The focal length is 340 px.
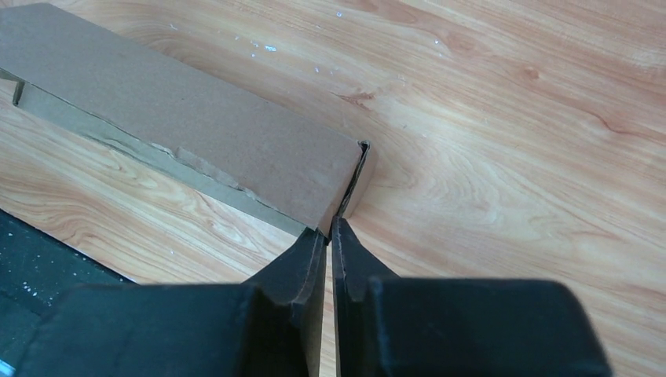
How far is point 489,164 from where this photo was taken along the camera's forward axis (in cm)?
22.2

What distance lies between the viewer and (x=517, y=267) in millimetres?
223

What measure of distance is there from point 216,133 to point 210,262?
0.510 ft

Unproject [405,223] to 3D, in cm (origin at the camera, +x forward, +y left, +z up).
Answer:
(23.3, -5.3, -2.5)

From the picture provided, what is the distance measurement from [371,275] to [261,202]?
0.05 metres

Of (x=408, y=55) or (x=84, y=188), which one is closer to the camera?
(x=408, y=55)

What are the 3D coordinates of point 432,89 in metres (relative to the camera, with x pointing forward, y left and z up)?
(0.225, -0.069, 0.065)

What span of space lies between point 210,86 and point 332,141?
61 millimetres

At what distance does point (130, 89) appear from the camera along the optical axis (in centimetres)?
14.1

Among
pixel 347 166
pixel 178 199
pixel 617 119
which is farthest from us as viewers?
pixel 178 199

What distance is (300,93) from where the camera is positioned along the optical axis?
0.24 meters

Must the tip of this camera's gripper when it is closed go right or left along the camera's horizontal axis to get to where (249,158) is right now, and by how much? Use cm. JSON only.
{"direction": "left", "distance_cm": 2.5}

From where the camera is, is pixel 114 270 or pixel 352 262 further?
pixel 114 270

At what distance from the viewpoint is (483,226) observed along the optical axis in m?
0.23

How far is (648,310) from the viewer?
0.693 feet

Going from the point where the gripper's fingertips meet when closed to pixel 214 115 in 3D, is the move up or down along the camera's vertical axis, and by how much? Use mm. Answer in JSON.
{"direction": "up", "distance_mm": 48}

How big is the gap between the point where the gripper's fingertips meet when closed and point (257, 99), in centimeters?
6.3

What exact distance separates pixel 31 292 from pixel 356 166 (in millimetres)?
316

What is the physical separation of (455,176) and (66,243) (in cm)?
31.5

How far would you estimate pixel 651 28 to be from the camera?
0.20 metres

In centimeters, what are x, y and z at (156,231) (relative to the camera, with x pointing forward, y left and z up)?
(26.5, 13.7, -3.5)

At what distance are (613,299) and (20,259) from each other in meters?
0.45

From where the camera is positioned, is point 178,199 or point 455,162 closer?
point 455,162

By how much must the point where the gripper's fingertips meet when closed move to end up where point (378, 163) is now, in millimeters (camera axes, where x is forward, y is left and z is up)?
(85, -40, 34)

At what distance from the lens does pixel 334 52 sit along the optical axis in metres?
0.23

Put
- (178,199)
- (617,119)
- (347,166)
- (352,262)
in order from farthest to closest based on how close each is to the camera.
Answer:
(178,199) → (617,119) → (347,166) → (352,262)

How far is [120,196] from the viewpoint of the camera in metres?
0.27
